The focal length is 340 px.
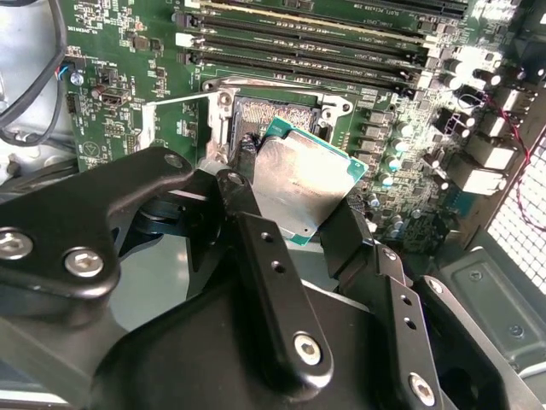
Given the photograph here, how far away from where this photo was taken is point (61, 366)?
0.06m

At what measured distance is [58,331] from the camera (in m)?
0.06

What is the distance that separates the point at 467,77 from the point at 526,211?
95 millimetres

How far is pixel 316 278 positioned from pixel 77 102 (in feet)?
0.70

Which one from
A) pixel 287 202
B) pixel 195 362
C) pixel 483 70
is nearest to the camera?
pixel 195 362

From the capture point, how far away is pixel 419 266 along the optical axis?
11.45 inches

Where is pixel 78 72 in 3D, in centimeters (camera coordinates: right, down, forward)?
(-12.7, -8.6, 22.0)

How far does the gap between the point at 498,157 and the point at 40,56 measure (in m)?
0.32

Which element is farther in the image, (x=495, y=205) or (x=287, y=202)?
(x=495, y=205)

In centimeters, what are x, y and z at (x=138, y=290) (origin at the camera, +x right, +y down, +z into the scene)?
(-8.9, 5.8, 22.4)

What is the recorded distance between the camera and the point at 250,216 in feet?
0.31

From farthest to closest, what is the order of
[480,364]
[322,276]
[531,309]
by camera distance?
1. [322,276]
2. [531,309]
3. [480,364]

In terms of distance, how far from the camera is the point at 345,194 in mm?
145

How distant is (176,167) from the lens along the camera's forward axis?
10.4cm

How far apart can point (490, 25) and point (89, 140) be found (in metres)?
0.28

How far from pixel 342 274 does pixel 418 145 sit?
0.16 metres

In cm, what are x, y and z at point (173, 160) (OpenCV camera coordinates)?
(-3.1, -1.4, 10.6)

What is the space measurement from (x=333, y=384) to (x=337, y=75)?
19.8 centimetres

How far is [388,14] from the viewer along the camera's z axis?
20.3 cm

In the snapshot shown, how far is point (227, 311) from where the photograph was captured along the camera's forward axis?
0.236 ft

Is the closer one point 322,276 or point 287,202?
point 287,202

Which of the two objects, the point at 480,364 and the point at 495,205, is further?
the point at 495,205

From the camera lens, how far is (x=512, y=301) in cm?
20.4
